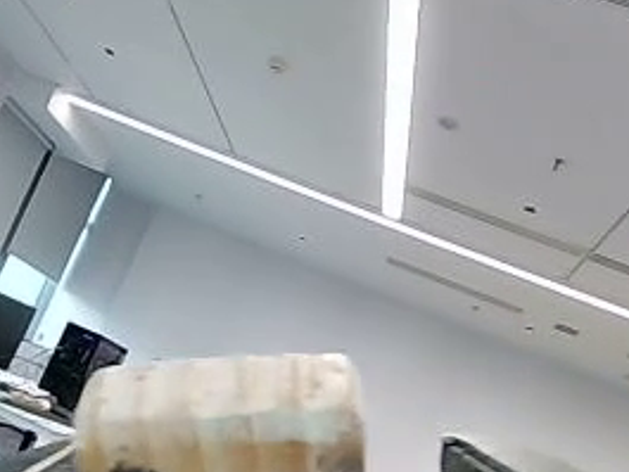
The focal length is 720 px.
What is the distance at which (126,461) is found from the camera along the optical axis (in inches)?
2.99

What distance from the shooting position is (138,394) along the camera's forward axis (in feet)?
0.26

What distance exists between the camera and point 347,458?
0.08 m

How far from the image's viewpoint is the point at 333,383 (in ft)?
0.28
